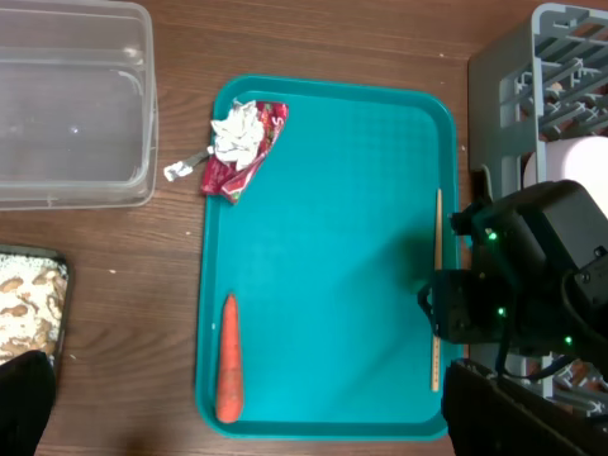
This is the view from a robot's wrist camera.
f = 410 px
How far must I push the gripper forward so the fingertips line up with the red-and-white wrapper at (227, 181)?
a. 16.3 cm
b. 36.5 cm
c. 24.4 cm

b.

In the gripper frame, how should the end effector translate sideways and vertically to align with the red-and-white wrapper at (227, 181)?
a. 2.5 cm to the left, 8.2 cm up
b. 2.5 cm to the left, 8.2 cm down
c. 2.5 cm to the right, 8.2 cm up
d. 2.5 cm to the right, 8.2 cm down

b.

